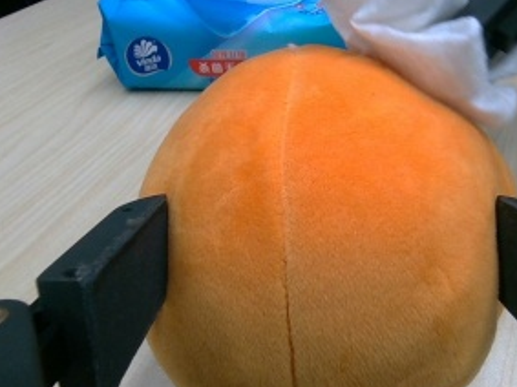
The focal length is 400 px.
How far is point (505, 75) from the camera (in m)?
0.117
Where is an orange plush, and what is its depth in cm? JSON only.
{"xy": [329, 179], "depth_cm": 7.9}
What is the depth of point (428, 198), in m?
0.081
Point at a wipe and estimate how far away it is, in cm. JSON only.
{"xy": [391, 8], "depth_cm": 10.3}
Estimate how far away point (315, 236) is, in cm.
7.6
